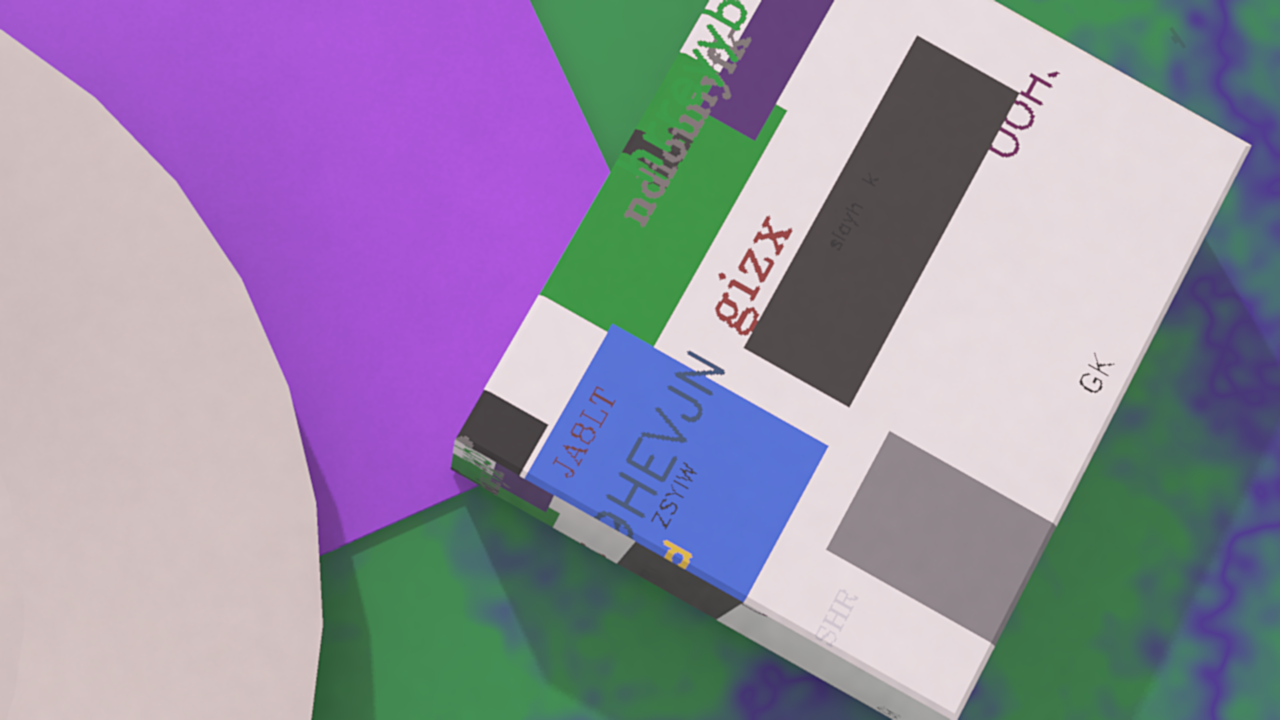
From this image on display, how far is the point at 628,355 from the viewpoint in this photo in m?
0.314

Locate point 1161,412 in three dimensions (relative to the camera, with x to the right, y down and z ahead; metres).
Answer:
(0.077, 0.008, 0.351)

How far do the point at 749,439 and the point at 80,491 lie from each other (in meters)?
0.091

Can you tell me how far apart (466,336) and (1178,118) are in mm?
104

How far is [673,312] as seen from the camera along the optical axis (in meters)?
0.316

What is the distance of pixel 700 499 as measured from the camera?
1.021 feet

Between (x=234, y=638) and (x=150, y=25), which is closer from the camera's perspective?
(x=234, y=638)

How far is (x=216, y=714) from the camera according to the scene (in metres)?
0.315

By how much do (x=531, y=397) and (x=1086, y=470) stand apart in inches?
3.47

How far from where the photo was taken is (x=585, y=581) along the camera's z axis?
33.8 centimetres

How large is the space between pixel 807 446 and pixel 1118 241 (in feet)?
0.170

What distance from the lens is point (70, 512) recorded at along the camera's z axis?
0.324 meters

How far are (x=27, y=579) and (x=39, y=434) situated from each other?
0.020 metres

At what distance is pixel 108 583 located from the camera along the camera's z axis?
1.052 ft

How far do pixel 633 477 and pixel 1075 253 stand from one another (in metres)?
0.068

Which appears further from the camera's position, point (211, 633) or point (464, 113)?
point (464, 113)

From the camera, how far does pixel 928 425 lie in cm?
31.6

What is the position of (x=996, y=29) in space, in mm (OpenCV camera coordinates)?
(49, -45, 328)

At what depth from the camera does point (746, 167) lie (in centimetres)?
32.1

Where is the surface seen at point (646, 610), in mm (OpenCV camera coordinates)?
(1, 36, 338)
